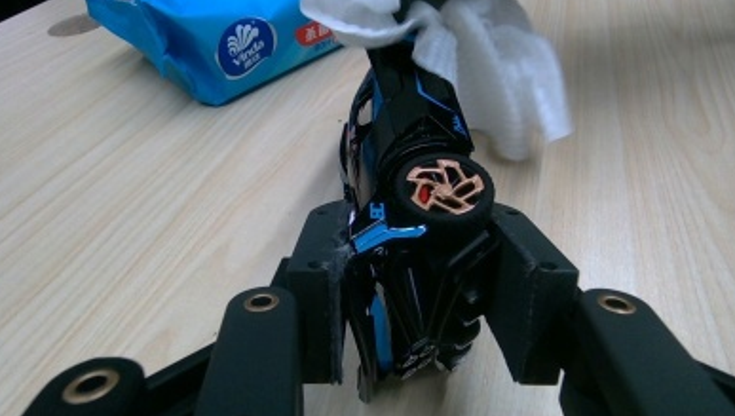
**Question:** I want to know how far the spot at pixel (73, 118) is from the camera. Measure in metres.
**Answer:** 0.245 metres

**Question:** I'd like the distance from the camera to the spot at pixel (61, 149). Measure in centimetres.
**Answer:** 22.5 centimetres

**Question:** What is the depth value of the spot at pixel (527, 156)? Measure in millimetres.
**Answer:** 186 millimetres

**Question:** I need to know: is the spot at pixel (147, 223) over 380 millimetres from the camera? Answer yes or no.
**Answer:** no

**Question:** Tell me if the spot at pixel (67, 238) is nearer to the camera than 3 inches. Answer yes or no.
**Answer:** no

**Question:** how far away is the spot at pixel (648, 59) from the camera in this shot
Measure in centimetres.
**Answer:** 23.5 centimetres

